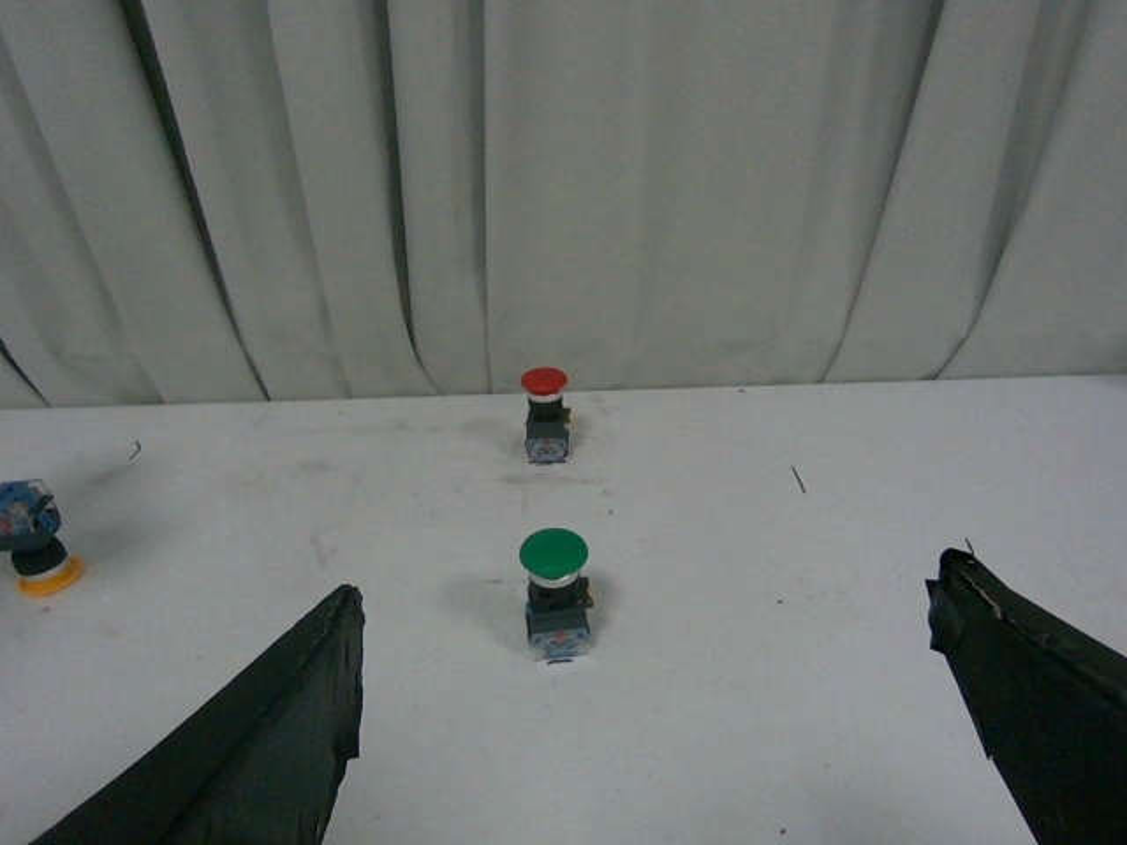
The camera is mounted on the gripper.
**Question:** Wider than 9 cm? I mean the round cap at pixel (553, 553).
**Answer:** No.

